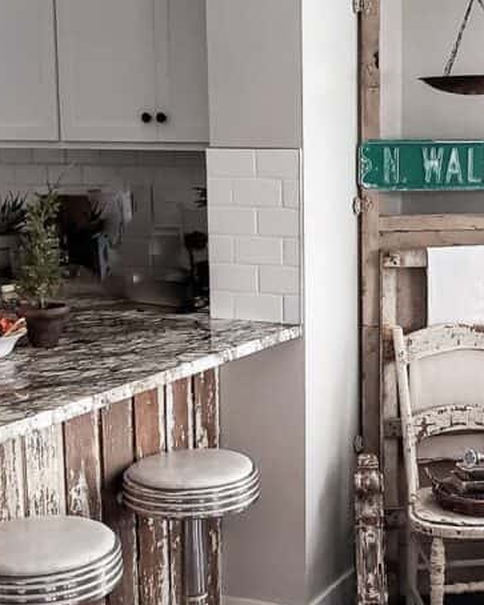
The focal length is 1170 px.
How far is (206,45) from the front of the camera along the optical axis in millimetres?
3459

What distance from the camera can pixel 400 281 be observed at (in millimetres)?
3651

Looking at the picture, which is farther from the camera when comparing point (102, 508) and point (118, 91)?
point (118, 91)

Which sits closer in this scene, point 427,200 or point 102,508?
point 102,508

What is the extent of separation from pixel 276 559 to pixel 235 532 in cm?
15

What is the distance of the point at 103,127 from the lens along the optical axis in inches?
147

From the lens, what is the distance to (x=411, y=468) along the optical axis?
3415 millimetres

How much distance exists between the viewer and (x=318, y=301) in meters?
3.38

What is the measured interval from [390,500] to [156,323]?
0.98 meters

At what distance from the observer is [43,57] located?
3.83 meters

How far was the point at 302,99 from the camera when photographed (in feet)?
10.5

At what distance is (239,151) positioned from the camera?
131 inches

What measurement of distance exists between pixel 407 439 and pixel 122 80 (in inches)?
55.7

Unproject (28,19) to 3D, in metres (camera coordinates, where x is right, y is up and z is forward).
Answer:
(-0.69, 0.92, 3.84)

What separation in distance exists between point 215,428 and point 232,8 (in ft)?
3.98

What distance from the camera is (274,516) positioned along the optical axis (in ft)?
11.3

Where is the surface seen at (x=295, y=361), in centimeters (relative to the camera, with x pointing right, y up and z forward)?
(15, -17, 334)

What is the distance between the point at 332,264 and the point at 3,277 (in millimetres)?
1447

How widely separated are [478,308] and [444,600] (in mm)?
936

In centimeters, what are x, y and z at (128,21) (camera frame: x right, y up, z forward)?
(-35, 87, 363)
